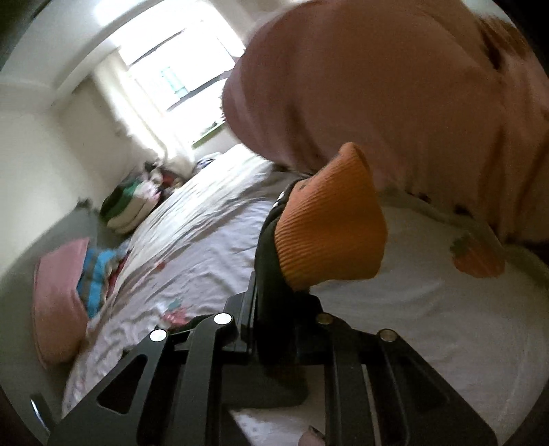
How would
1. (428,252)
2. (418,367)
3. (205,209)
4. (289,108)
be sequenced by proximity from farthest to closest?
(205,209)
(289,108)
(428,252)
(418,367)

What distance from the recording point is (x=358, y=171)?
6.7cm

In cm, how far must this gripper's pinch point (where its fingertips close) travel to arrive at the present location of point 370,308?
11.7

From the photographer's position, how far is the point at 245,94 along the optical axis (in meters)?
0.286

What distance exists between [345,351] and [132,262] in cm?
109.6

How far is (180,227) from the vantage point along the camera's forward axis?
77.0 centimetres

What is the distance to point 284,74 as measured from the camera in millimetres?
212

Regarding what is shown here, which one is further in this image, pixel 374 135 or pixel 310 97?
pixel 310 97

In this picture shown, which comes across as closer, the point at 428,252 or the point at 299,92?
the point at 428,252

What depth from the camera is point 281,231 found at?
0.076 metres

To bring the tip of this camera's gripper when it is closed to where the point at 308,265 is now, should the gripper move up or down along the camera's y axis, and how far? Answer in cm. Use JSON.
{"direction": "up", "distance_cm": 2.3}

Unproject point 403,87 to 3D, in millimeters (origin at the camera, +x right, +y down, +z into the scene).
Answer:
(111, -118, 124)

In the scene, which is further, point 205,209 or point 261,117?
point 205,209

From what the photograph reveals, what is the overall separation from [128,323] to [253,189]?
527mm

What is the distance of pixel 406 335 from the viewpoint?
0.138 metres

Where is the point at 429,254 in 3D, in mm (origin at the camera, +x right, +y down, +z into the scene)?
(164, 30, 175)

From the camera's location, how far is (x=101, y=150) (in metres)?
1.981

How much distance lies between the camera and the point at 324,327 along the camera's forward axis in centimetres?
6.8

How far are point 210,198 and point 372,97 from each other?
720 mm

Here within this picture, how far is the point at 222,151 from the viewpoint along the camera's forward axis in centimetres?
255.7

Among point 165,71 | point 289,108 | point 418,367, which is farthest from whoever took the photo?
point 165,71

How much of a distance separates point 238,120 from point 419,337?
427mm

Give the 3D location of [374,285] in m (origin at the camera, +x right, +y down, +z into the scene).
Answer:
(0.106, 0.063, 0.196)

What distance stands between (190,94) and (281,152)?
3.303 m

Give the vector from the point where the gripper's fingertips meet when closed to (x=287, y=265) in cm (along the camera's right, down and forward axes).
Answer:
(0.4, -2.3, -5.7)

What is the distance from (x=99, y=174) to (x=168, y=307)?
112.27 inches

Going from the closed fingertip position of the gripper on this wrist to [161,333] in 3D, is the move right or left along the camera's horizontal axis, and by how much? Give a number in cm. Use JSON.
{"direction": "left", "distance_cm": 4.2}
